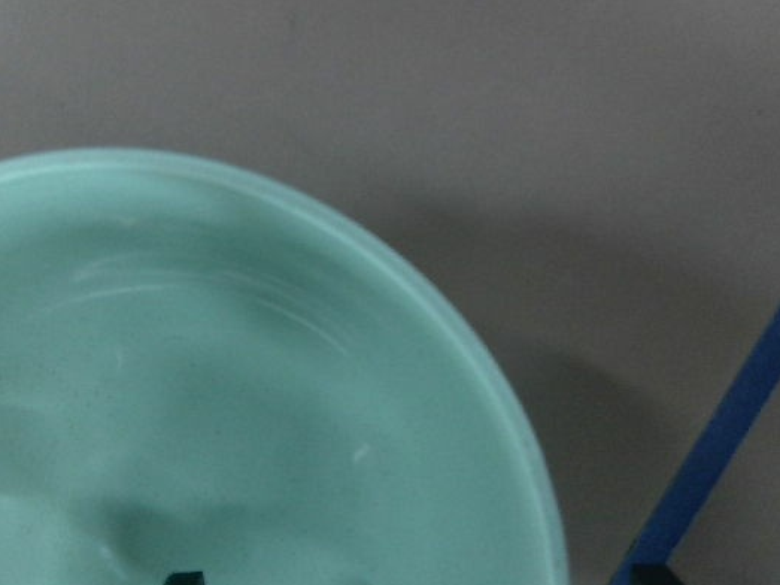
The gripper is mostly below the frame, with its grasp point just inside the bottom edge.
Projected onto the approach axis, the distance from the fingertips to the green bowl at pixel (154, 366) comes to 1.3cm.
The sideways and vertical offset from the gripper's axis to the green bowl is 6.2cm to the left and 4.9cm up.
